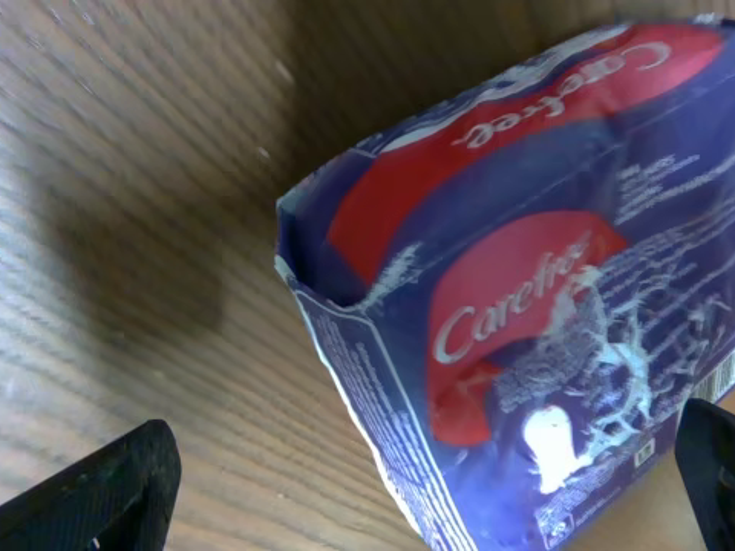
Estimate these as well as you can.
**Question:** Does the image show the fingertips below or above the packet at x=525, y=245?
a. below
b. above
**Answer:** a. below

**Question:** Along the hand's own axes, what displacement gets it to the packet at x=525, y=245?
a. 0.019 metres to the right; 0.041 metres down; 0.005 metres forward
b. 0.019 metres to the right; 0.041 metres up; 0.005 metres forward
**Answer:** b. 0.019 metres to the right; 0.041 metres up; 0.005 metres forward

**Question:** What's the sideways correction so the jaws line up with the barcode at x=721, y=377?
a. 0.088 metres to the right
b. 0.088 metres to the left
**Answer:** a. 0.088 metres to the right

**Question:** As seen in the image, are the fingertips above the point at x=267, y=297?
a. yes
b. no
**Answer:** b. no

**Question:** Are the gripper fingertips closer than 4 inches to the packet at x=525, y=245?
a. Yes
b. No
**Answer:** a. Yes

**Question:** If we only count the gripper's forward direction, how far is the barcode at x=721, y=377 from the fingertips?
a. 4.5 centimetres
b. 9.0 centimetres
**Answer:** a. 4.5 centimetres

